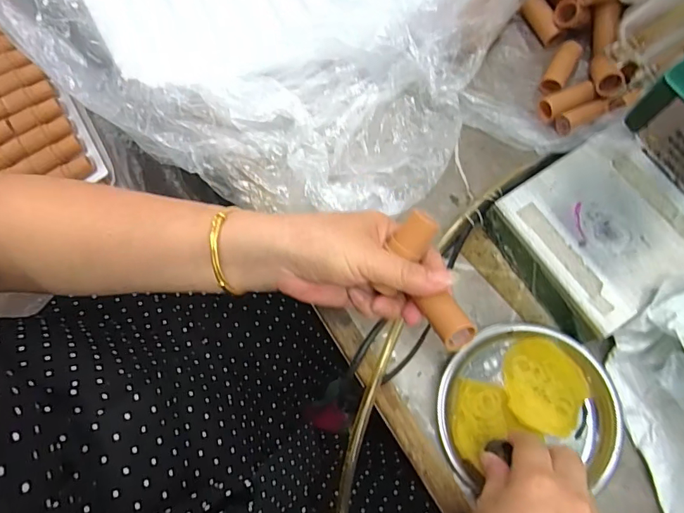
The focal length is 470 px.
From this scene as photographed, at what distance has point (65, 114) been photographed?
559 mm

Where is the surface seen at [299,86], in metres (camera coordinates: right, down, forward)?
(-0.036, -0.143, 0.392)

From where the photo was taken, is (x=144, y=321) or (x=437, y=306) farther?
(x=144, y=321)

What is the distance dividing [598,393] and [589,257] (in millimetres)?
105

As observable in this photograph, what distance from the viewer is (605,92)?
0.395m

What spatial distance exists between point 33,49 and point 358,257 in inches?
12.72

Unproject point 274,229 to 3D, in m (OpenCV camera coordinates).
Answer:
(-0.042, -0.017, 0.292)

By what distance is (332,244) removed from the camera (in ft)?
0.934

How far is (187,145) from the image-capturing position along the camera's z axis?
36.0 cm

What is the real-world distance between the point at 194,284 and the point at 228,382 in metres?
0.116

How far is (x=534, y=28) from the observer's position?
0.440 metres

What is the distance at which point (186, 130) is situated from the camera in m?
0.355

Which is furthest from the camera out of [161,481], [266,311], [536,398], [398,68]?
[266,311]

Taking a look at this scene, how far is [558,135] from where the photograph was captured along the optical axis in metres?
0.412

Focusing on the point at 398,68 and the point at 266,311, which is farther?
the point at 266,311

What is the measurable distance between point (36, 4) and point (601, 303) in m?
0.484

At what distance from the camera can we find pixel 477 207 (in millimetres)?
388

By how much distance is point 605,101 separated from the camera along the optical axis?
1.304 feet

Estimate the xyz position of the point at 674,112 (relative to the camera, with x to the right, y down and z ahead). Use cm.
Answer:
(14.0, -6.1, 19.6)

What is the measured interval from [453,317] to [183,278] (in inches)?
6.85

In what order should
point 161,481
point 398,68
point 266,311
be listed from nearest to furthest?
point 161,481
point 398,68
point 266,311

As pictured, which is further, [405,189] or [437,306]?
[405,189]

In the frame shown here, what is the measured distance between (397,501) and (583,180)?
13.01 inches
